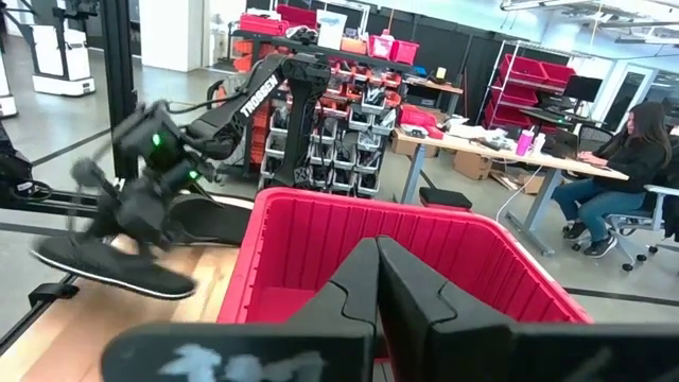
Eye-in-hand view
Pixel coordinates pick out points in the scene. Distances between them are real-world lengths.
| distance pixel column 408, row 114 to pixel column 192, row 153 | 207cm |
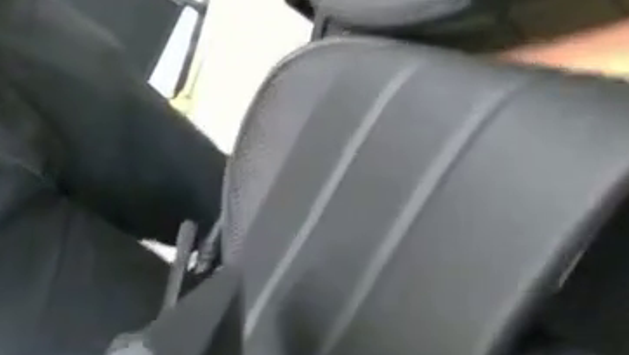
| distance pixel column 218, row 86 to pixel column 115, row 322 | 132cm |
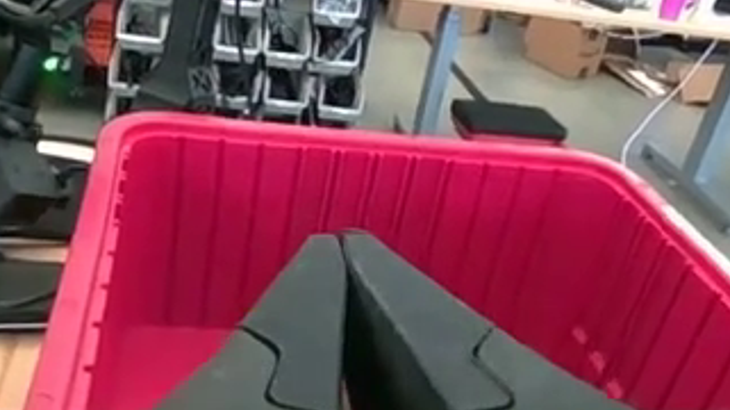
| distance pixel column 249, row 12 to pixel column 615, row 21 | 114cm |
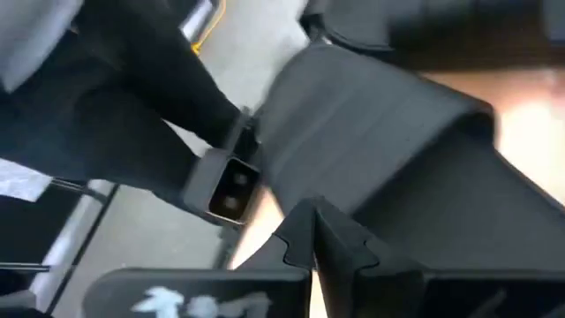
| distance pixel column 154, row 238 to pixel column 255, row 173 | 143cm |
